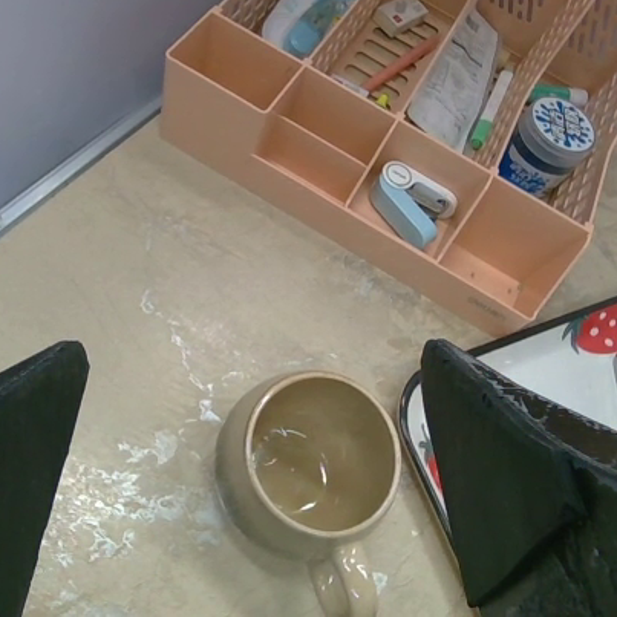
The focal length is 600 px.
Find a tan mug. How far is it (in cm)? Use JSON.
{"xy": [305, 447], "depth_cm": 38.1}
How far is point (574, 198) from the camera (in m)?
0.49
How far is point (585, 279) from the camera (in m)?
0.52
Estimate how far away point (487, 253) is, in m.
0.49
